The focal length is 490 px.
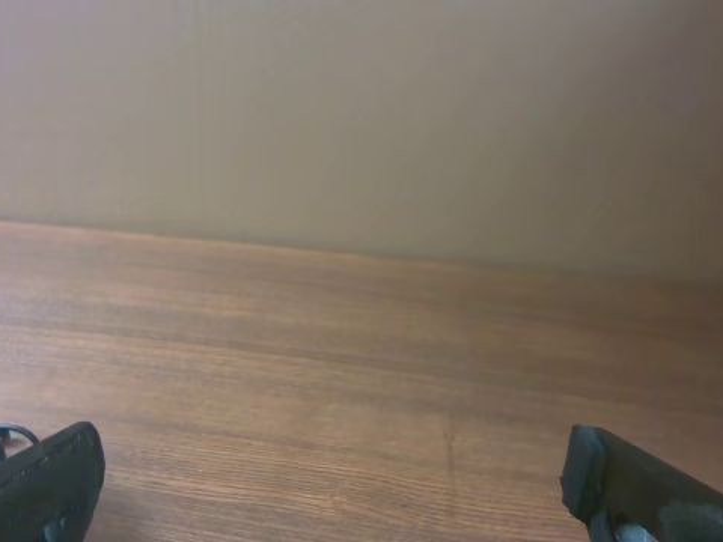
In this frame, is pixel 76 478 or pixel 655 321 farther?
pixel 655 321

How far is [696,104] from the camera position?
1.815 feet

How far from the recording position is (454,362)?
0.438m

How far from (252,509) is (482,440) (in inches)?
6.62

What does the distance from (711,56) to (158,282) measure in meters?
0.641

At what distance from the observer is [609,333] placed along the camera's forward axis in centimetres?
50.6

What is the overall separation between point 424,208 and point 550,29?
0.238 m

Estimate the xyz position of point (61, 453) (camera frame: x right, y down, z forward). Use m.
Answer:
(-0.050, 0.030, 0.079)

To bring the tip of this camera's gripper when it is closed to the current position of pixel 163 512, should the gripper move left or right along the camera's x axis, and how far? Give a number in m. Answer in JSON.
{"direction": "left", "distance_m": 0.111}

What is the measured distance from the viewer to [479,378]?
0.419 metres

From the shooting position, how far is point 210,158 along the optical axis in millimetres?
603

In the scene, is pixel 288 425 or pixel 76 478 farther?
pixel 288 425

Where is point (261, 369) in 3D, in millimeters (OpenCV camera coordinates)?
(-83, 82, 403)

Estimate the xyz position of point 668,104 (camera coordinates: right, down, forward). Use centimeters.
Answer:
(34.2, -18.6, 55.5)

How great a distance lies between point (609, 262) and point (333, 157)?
14.77 inches

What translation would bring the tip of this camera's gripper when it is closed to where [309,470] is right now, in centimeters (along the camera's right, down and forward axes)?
(-3.0, 9.5, 22.0)

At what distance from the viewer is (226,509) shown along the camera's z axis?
0.283 metres

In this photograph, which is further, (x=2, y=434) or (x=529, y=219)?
(x=529, y=219)

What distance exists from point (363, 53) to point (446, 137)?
0.135 metres

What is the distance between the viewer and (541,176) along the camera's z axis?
59.5 centimetres

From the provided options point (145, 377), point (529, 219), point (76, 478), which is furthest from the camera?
point (529, 219)

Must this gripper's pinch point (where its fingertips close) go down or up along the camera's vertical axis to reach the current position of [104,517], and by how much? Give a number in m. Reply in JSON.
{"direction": "down", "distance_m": 0.106}

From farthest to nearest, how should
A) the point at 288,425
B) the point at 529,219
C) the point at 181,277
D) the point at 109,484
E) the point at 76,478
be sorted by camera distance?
the point at 529,219
the point at 181,277
the point at 288,425
the point at 109,484
the point at 76,478

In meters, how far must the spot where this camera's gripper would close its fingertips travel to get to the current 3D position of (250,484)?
0.237

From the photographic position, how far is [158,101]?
1.891ft

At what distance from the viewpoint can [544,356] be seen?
1.505 feet

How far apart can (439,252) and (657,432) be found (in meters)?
0.327
